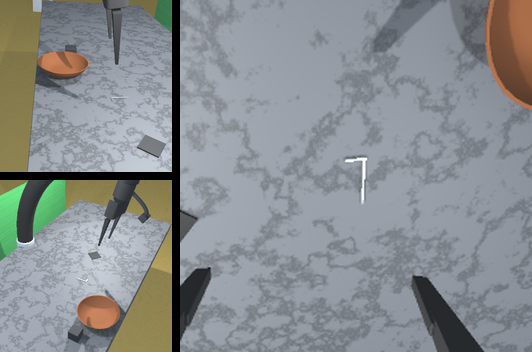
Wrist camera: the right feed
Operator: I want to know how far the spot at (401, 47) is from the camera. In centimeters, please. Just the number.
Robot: 31.5
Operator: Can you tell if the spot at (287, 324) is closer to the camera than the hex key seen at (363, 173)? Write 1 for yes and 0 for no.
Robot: 0
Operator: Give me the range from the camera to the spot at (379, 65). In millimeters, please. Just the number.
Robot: 318
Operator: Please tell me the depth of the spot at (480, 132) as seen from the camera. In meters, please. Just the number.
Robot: 0.375
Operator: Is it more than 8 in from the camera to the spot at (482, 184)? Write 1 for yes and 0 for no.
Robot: 1
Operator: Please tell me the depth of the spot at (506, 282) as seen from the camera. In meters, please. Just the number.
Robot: 0.496
